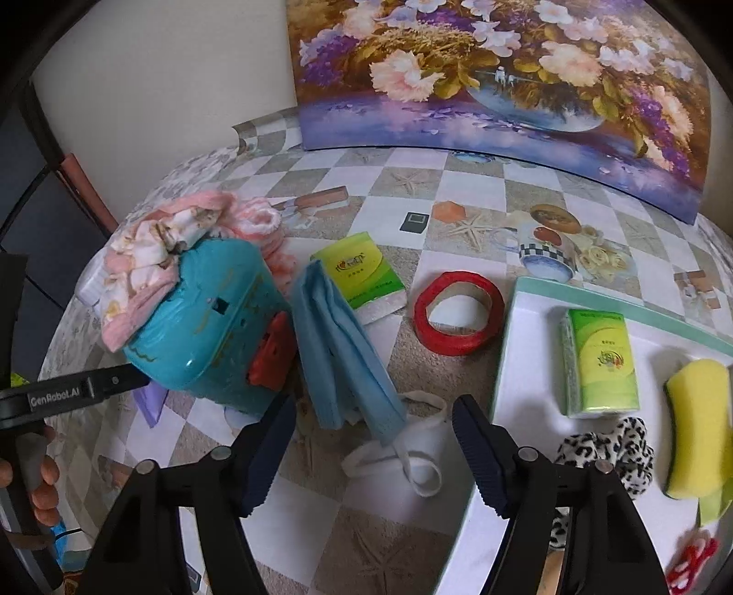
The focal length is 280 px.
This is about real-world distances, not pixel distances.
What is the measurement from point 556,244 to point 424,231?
0.380ft

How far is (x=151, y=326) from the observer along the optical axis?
10.1cm

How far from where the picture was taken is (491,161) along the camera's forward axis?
26.5 cm

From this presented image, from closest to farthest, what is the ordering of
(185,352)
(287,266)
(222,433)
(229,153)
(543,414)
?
1. (185,352)
2. (543,414)
3. (222,433)
4. (287,266)
5. (229,153)

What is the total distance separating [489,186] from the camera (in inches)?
9.45

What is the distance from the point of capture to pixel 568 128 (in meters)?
0.204

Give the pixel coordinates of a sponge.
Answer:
(696,434)

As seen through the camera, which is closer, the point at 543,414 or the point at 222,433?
the point at 543,414

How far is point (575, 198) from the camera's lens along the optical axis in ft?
0.715

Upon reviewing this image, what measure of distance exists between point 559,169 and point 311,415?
14.31 inches

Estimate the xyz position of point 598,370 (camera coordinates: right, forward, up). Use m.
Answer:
(0.124, 0.115, -0.026)

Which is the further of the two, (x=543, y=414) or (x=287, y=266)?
(x=287, y=266)

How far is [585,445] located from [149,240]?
0.700ft

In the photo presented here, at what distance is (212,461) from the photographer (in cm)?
6.6

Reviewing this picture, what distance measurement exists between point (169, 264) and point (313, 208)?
185 mm

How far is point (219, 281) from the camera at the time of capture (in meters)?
0.111

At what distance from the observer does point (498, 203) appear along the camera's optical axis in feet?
0.740

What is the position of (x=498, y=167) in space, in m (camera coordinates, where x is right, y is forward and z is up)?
(0.142, 0.257, 0.174)
